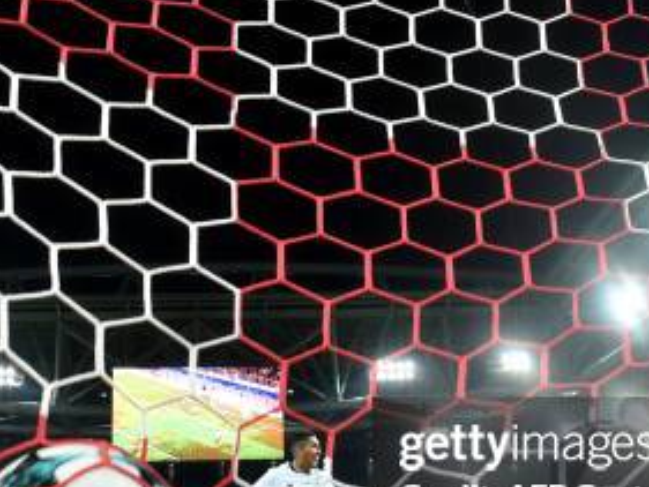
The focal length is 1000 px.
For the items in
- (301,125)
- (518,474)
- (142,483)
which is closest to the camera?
(142,483)

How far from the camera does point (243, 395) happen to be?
1261 centimetres

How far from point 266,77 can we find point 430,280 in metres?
10.1

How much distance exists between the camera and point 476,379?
17.9 meters

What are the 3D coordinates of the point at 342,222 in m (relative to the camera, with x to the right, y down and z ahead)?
(0.23, -0.27, 13.36)

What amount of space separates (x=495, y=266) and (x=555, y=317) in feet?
4.28

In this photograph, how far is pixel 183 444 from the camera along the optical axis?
40.5 feet

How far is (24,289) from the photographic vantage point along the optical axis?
15589mm

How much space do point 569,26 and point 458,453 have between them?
582cm

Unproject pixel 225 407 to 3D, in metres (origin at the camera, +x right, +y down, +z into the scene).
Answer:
(-1.29, 2.14, 12.80)

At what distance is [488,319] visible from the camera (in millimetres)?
16295

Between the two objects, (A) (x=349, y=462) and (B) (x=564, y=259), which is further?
(A) (x=349, y=462)

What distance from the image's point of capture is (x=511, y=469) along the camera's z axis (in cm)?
1342

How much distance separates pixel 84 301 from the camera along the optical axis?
52.5 ft

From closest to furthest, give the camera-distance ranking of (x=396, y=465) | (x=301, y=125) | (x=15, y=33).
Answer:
1. (x=15, y=33)
2. (x=301, y=125)
3. (x=396, y=465)

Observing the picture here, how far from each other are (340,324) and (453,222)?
407 cm

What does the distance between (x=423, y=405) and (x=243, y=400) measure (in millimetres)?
3947

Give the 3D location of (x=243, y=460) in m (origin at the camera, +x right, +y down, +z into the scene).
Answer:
(-1.31, 3.53, 15.95)

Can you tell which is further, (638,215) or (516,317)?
(516,317)

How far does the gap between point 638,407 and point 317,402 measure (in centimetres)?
545

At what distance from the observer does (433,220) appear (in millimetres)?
13267

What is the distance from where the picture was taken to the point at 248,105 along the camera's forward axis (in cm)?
805

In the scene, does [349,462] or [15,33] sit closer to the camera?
[15,33]
